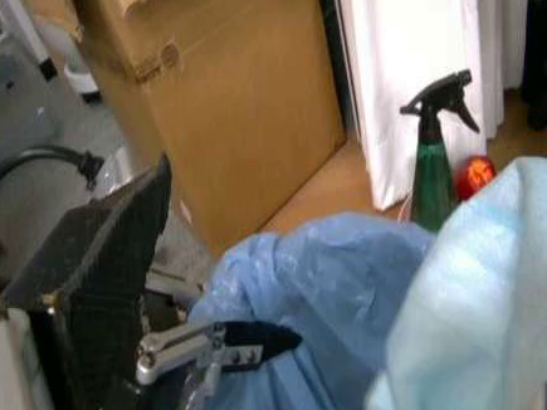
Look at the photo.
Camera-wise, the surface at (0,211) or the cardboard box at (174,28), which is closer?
the cardboard box at (174,28)
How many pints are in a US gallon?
Eight pints
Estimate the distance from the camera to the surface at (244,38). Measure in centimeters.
around 66.1 cm
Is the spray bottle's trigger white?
No, the trigger is black.
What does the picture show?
It shows a gripper near crumpled blue plastic, with a cardboard box and a spray bottle behind it.
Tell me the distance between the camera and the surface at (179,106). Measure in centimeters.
around 63.3 cm
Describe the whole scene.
A cluttered area holds a large brown cardboard box, crumpled blue plastic and a green spray bottle with a black trigger. A small shiny red object sits by the bottle, near hanging white material. Dark gripper parts with metal links show at the lower left, and pale blue material fills the lower right.
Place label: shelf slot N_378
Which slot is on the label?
Slot N_378
